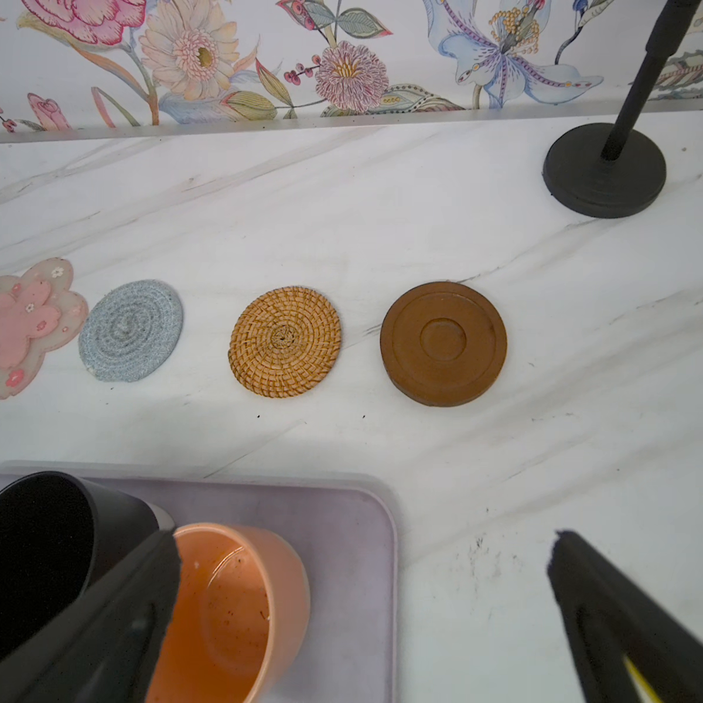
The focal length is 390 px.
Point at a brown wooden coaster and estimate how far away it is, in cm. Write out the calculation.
Pixel: (441, 330)
Edge pixels: (380, 344), (506, 344)
Size in pixels = 506 - 380 = 126 px
True size: about 10.8 cm
Distance = focal length * true size / size in pixels = 390 * 10.8 / 126 = 33.4 cm
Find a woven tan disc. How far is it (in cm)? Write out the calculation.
Pixel: (285, 345)
Edge pixels: (278, 396), (292, 287)
Size in pixels = sqrt((292 - 278)^2 + (396 - 287)^2) = 110 px
True size: about 10.4 cm
Distance = focal length * true size / size in pixels = 390 * 10.4 / 110 = 36.9 cm
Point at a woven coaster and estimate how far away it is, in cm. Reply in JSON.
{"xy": [132, 328], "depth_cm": 39.4}
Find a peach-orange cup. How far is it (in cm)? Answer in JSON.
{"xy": [242, 608], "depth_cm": 27.5}
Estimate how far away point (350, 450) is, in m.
0.32
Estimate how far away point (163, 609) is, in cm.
9.0
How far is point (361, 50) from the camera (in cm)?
45.7
